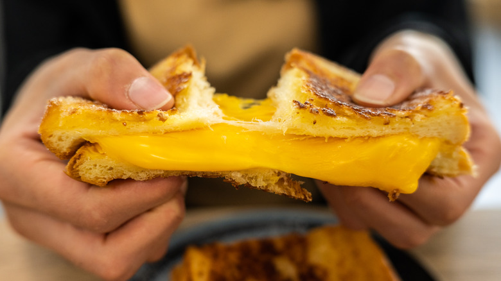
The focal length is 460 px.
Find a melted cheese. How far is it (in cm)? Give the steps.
Pixel: (281, 151)
Endpoints: (93, 141), (430, 161)
Span in pixels = sqrt((430 - 93)**2 + (161 - 141)**2) = 338 px
Physical span ~ 11.4 cm
Distance = focal length * physical span / span in pixels = 460 * 11.4 / 338 = 15.5 cm
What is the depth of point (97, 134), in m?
0.150
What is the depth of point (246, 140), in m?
0.154
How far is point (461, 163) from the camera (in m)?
0.167
